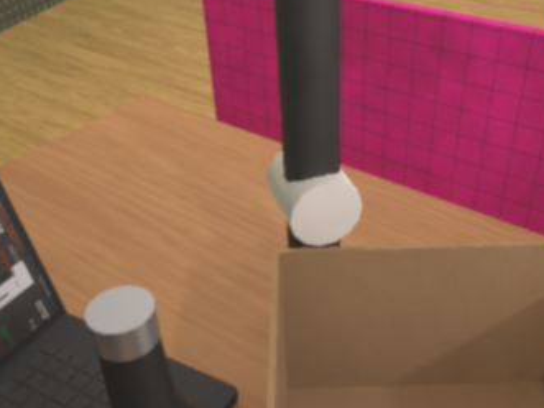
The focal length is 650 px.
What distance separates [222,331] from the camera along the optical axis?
2.242 ft

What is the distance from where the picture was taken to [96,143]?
1034 millimetres

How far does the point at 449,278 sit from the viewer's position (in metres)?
0.529

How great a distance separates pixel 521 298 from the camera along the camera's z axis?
0.540 meters

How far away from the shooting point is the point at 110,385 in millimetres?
295

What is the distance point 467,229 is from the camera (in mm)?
801

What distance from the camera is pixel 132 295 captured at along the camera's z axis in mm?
291

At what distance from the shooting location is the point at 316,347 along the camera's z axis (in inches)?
22.82

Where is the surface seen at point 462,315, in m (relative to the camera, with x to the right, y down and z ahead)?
(0.166, 0.097, 0.552)

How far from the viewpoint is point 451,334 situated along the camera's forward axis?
0.566m
